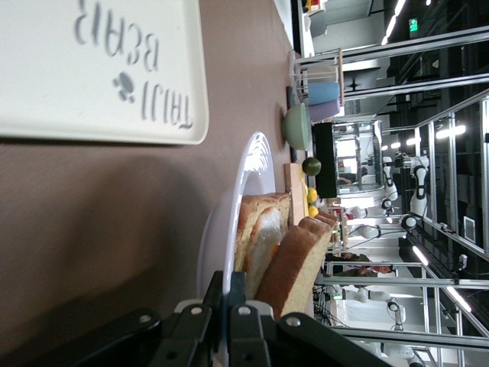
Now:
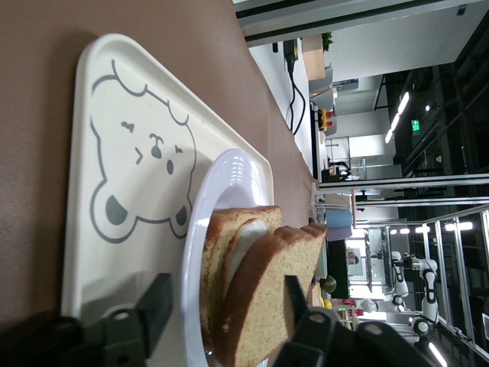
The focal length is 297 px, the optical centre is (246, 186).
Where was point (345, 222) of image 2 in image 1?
[331, 95]
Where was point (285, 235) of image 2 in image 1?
moved
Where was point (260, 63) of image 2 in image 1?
out of view
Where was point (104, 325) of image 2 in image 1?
on the gripper
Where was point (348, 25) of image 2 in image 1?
out of view
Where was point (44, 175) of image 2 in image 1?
out of view
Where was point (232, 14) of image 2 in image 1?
out of view
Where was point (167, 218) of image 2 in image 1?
out of view
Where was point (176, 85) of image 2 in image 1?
out of view
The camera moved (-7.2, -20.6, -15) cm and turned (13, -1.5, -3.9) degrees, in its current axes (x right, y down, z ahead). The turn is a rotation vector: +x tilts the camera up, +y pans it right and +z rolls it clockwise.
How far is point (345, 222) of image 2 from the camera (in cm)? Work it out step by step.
Same point in image 1: (331, 95)
Lens distortion: small
Without the rotation = (331, 95) rotated by (-13, 1.5, 3.9) degrees = (340, 171)
Parallax in y = 171 - 222 = -51 px
Pixels from centre = 171 - 186 = -15 px
Depth = (focal length * move down - pixels from centre * move ahead) / parallax = (297 * (-20.6) - (-15) * (-15)) / (-51) = (-6118.2 - 225) / (-51) = -6343.2 / (-51) = 124.4 cm
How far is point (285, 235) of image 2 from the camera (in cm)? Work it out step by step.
Same point in image 1: it moved, so can't triangulate
Estimated depth ~ 22.8 cm
